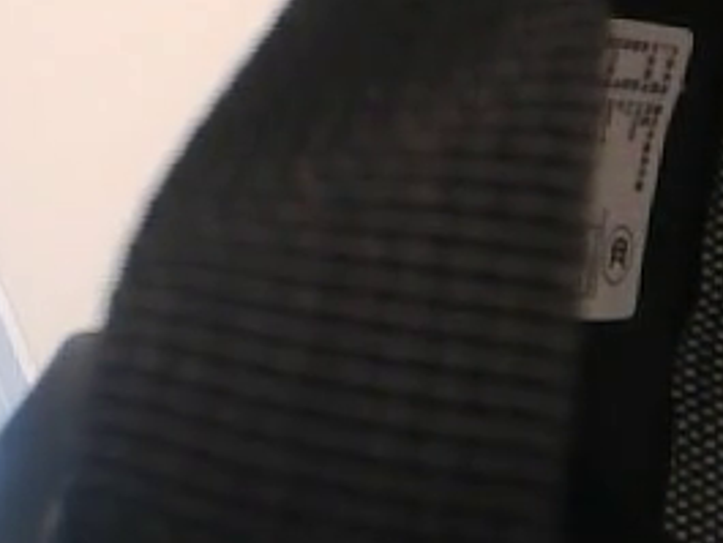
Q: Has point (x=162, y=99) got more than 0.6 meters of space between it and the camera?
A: yes
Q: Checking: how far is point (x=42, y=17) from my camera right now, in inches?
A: Roughly 43.9 inches.
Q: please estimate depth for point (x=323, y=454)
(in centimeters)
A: Point (x=323, y=454) sits about 7.3 centimeters away.
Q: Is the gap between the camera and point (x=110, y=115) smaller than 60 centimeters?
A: no
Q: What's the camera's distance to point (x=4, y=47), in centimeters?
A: I'd estimate 112.3 centimeters.
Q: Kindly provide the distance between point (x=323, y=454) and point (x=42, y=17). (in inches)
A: About 43.3 inches apart.
